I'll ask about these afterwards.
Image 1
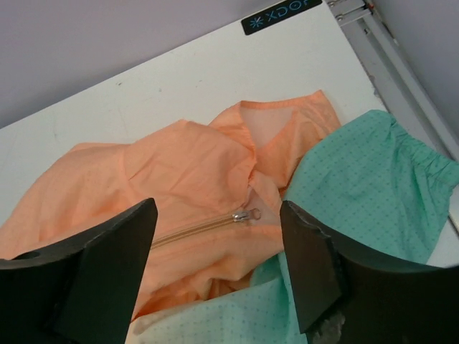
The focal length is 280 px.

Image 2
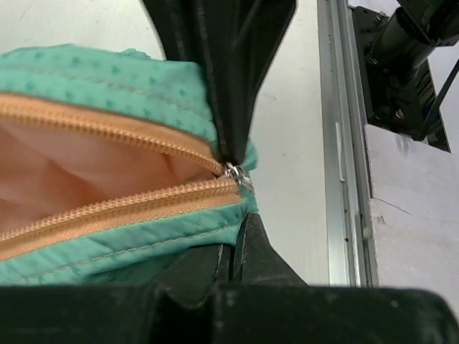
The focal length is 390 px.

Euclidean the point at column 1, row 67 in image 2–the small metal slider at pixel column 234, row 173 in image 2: 0.070m
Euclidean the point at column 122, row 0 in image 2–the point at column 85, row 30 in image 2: 0.059m
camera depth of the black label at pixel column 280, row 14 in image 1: 0.392m
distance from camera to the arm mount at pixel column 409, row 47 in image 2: 0.414m
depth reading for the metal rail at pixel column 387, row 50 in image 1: 0.337m
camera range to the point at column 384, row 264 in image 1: 0.067m
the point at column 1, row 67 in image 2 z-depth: 0.103m
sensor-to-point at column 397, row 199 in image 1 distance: 0.239m
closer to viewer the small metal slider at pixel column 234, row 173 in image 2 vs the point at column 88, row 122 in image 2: The point at column 88, row 122 in image 2
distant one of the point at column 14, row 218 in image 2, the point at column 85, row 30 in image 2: The point at column 85, row 30 in image 2
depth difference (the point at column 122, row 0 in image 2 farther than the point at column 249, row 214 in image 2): 0.260m
